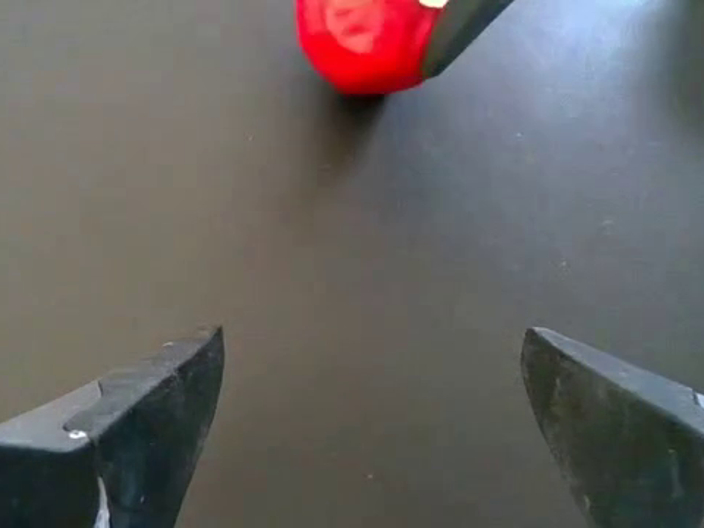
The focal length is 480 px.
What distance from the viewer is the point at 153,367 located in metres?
0.082

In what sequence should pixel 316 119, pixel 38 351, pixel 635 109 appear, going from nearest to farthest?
1. pixel 38 351
2. pixel 316 119
3. pixel 635 109

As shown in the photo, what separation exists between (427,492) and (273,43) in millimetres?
198

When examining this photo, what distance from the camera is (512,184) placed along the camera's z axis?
0.210 metres

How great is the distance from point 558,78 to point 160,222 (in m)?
0.195

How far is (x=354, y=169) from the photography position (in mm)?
201

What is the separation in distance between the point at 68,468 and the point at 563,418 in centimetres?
8.3

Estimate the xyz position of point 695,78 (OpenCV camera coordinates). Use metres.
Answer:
(0.169, -0.091, 0.246)

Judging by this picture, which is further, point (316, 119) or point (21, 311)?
point (316, 119)

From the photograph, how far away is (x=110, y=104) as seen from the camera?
195 millimetres

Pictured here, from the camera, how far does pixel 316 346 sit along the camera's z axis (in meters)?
0.174

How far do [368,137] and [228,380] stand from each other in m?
0.117

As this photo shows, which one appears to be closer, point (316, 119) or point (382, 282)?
point (382, 282)

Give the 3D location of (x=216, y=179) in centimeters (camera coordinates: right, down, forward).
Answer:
(-5.6, -3.4, 19.1)

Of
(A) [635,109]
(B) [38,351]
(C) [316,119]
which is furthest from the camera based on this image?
(A) [635,109]

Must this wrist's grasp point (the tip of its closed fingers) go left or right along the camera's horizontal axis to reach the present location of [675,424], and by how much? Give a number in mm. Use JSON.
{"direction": "right", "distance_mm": 41}

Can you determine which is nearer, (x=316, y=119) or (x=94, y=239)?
(x=94, y=239)

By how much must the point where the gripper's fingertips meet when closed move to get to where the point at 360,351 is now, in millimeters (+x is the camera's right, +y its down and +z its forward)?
(1, 12, 66)

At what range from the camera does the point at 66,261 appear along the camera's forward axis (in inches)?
6.72

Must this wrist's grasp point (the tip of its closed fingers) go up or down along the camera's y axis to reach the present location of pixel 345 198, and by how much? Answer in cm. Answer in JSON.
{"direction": "up", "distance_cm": 4.7}

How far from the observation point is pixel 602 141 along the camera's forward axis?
224 mm

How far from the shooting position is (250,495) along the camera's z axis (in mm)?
155

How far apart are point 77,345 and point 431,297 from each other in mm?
132

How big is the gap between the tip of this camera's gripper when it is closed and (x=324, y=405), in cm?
6.6

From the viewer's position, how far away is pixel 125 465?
2.80 inches

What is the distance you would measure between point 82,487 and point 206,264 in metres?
0.123

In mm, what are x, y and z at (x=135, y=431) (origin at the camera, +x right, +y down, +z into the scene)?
(-35, 27, 73)
